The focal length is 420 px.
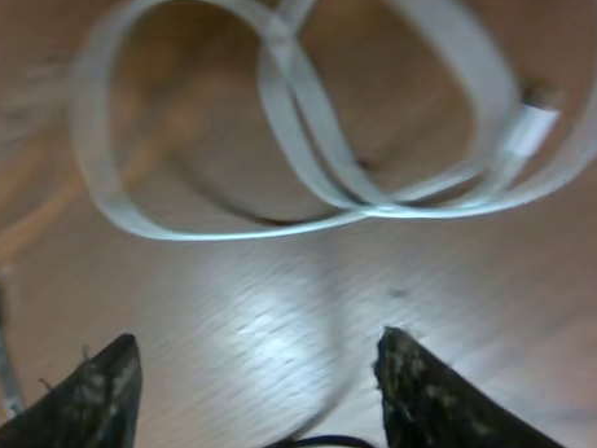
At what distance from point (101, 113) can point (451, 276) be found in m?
0.16

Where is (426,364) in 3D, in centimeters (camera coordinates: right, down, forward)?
(2.3, 2.6, 8.0)

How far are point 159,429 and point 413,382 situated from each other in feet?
0.55

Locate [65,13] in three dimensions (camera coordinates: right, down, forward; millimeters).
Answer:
(-85, -77, 144)

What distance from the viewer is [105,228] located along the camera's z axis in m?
0.17

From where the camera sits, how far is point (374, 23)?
0.15 meters

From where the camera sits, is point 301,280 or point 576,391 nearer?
point 301,280

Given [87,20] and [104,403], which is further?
[87,20]

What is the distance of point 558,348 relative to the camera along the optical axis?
0.652ft

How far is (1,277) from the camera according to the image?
0.567 ft

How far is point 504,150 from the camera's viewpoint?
0.17 meters

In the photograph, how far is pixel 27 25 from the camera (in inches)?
5.70

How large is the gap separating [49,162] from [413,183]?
0.15m

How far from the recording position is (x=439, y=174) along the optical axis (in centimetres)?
17.1

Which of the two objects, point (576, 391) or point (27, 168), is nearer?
point (27, 168)

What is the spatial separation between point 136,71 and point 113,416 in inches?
4.91

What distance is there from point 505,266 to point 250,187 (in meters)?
0.11

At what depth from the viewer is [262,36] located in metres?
0.15

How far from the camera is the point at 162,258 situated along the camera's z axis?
17.5 centimetres

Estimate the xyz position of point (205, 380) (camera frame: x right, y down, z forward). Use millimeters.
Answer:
(-44, 74, 194)

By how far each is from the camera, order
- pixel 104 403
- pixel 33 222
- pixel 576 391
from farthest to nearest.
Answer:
1. pixel 576 391
2. pixel 33 222
3. pixel 104 403

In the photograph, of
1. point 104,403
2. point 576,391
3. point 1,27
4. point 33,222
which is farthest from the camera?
point 576,391

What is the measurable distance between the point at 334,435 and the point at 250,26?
18.7 centimetres
